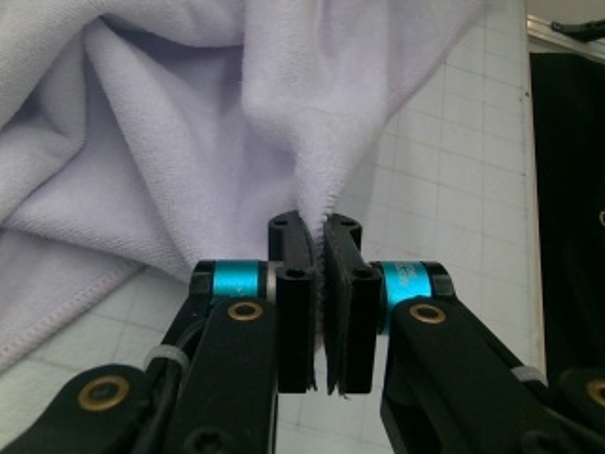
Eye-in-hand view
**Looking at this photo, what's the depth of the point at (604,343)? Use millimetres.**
around 312 mm

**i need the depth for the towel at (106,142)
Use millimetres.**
around 169 mm

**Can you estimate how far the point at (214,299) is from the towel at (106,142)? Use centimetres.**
around 12.0 cm

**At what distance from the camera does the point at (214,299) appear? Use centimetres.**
around 8.3 cm

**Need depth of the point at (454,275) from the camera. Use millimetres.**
around 191 mm

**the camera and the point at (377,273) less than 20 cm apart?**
yes

